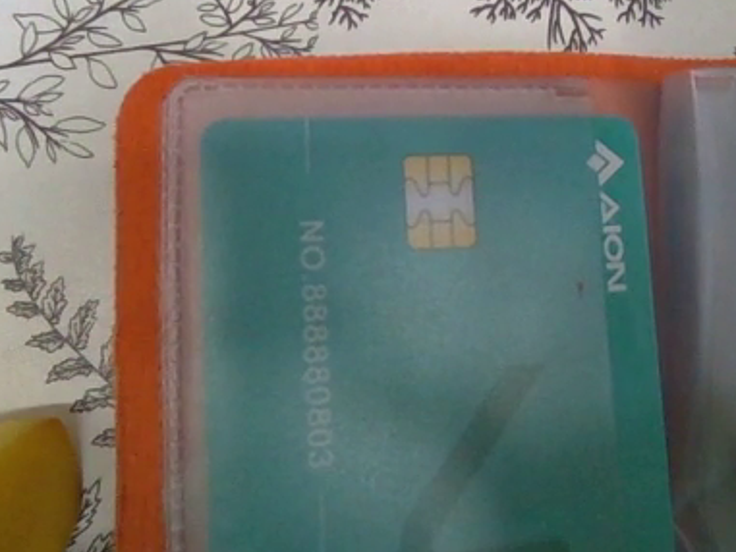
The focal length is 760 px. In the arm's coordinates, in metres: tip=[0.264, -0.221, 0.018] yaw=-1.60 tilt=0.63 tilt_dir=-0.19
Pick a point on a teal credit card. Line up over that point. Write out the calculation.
Teal credit card: pixel (435, 439)
Where the gripper would land: (407, 444)
Gap right in the picture ≈ 0.002 m
Gap up in the picture ≈ 0.002 m
Picture right, in the arm's axes = (cos(yaw), sin(yaw)) = (cos(-1.60), sin(-1.60)) = (-0.029, -1.000)
Picture up, in the arm's axes = (-sin(yaw), cos(yaw)) = (1.000, -0.029)
Move = gap right × picture right + gap up × picture up = 0.002 × (-0.029, -1.000) + 0.002 × (1.000, -0.029) = (0.002, -0.002) m
Target = tip + move = (0.264, -0.221) + (0.002, -0.002) = (0.266, -0.223) m
Length of the move = √(0.002² + (-0.002)²) = 0.003 m
Lined up to begin with (within 0.02 m)? 0.003 < 0.02, so yes
